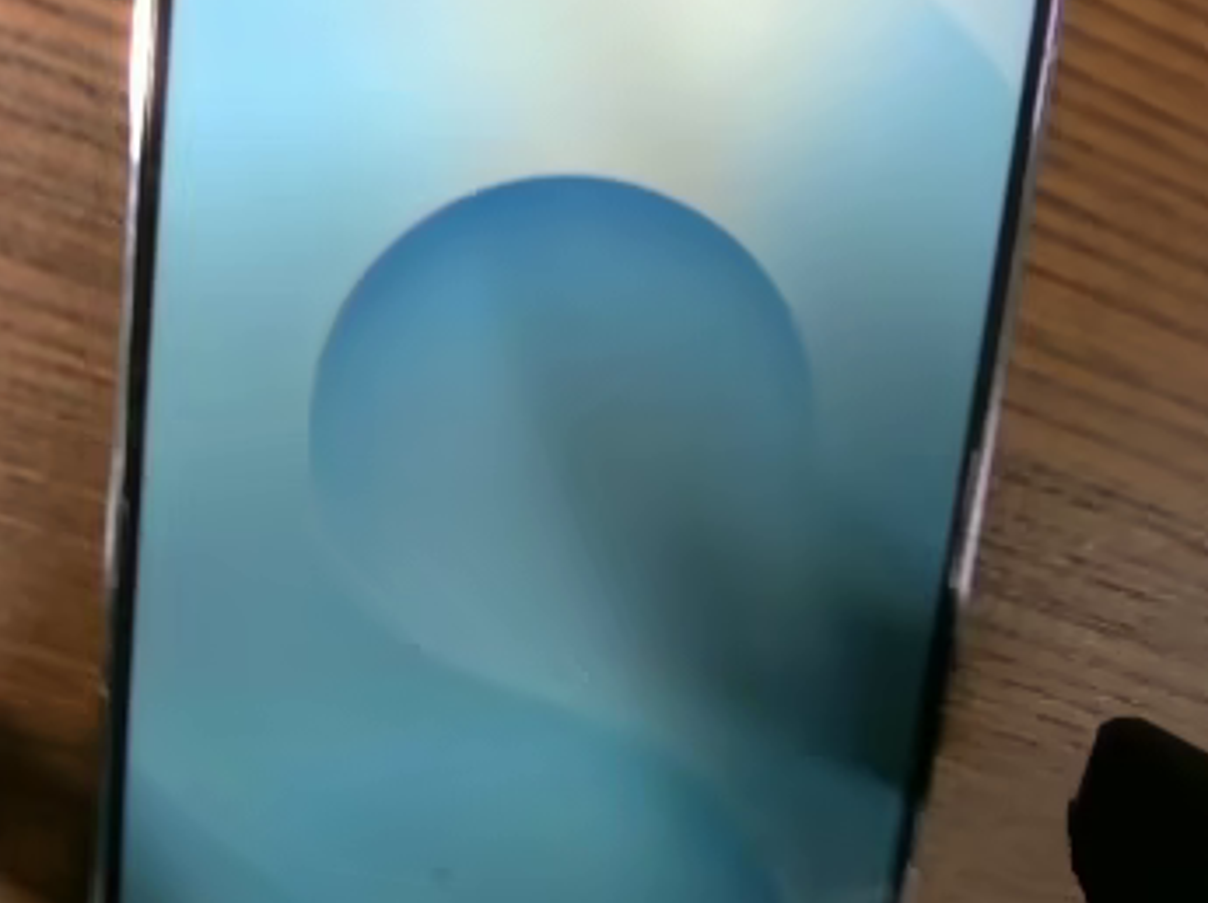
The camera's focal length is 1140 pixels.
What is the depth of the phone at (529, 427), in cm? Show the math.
Real span ≈ 7.7 cm
Endpoints: (125, 389), (982, 470)
Apparent span = √((982 − 125)² + (470 − 389)²) = 861 px
Depth = focal length × real span ÷ apparent span = 1140 × 7.7 ÷ 861 = 10.2 cm
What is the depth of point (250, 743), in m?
0.100
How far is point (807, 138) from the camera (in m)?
0.098
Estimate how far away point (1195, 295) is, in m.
0.105
